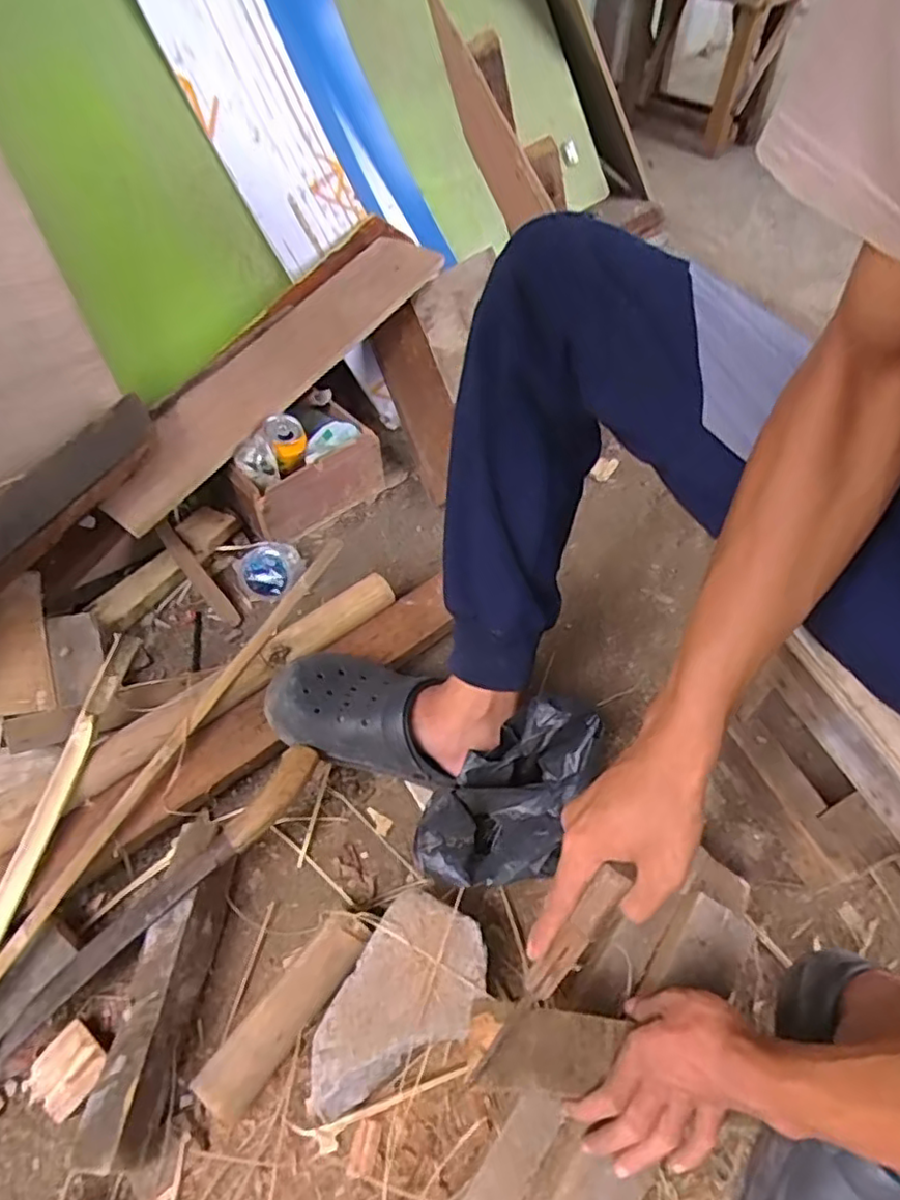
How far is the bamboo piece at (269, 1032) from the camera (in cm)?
59.7
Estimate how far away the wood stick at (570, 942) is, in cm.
41.8
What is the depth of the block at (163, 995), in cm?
60.7
